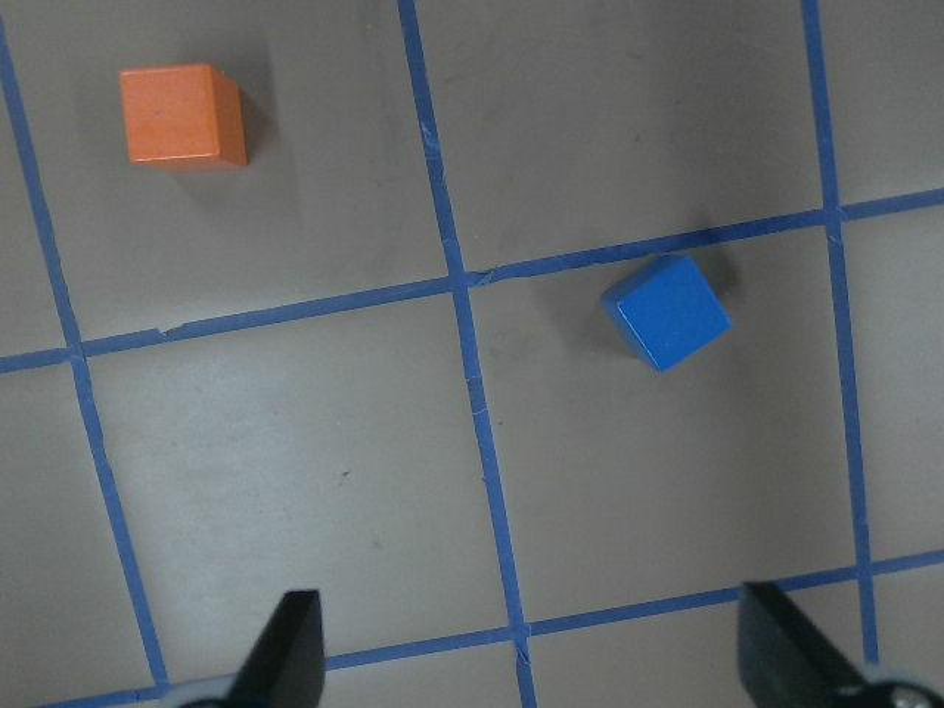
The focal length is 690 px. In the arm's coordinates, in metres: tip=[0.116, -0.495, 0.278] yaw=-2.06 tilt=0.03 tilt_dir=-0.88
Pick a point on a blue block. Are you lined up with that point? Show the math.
Blue block: at (667, 310)
Spot straight below the gripper: (489, 408)
Error right in the picture ~ 0.099 m
Error up in the picture ~ 0.062 m
Picture right, in the arm's axes = (cos(yaw), sin(yaw)) = (cos(-2.06), sin(-2.06)) = (-0.470, -0.883)
Picture up, in the arm's axes = (-sin(yaw), cos(yaw)) = (0.883, -0.470)
Move = error right * picture right + error up * picture up = 0.099 * (-0.470, -0.883) + 0.062 * (0.883, -0.470) = (0.008, -0.117) m
Goal = tip + move = (0.116, -0.495) + (0.008, -0.117) = (0.124, -0.612) m
Distance to move = sqrt(0.008**2 + (-0.117)**2) = 0.117 m
Lined up (within 0.02 m)? 0.117 >= 0.02, so no
